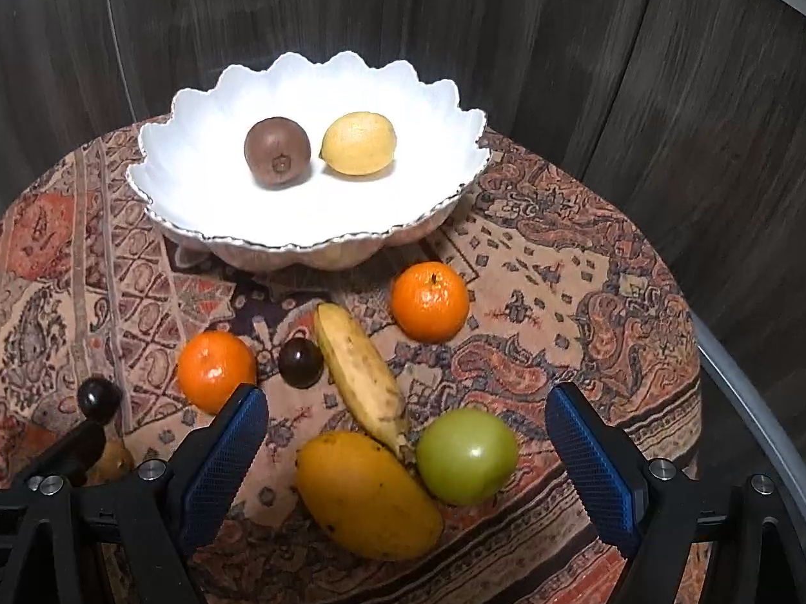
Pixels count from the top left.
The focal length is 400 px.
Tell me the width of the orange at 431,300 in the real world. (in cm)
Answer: Roughly 4.7 centimetres.
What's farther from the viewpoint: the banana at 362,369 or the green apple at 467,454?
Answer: The banana.
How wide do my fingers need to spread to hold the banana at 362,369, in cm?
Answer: Roughly 3.0 centimetres.
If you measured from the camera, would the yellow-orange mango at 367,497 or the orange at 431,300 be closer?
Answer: The yellow-orange mango.
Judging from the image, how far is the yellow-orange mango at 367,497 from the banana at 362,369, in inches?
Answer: Roughly 2.7 inches.
